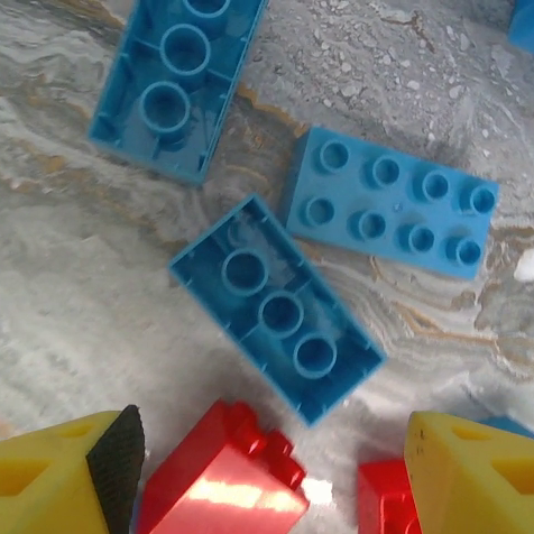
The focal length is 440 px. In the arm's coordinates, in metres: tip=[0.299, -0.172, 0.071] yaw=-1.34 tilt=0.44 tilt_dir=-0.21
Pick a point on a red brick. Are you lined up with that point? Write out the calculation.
Red brick: pixel (220, 482)
Spot straight below the gripper: (237, 365)
Error right in the picture ≈ -0.008 m
Error up in the picture ≈ -0.025 m
Picture right, in the arm's axes = (cos(yaw), sin(yaw)) = (cos(-1.34), sin(-1.34)) = (0.229, -0.973)
Picture up, in the arm's axes = (-sin(yaw), cos(yaw)) = (0.973, 0.229)
Move = error right * picture right + error up * picture up = -0.008 * (0.229, -0.973) + (-0.025) * (0.973, 0.229) = (-0.026, 0.002) m
Target = tip + move = (0.299, -0.172) + (-0.026, 0.002) = (0.273, -0.170) m
Distance to move = sqrt((-0.026)^2 + 0.002^2) = 0.026 m
Lined up (within 0.02 m)? 0.026 >= 0.02, so no
